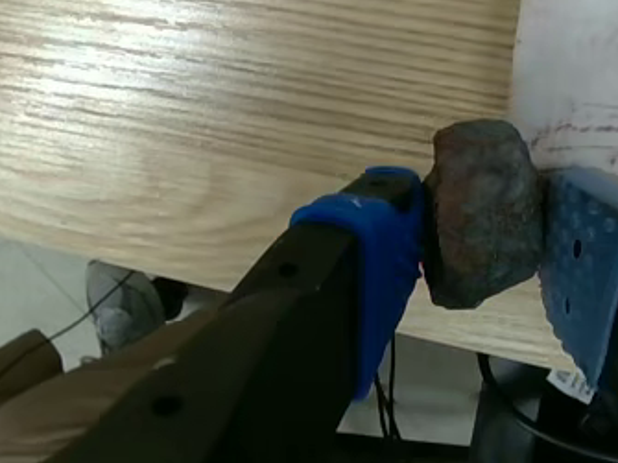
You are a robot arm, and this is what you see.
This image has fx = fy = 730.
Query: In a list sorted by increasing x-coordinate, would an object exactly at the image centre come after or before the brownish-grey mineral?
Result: Before
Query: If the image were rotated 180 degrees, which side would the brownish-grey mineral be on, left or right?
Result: Left
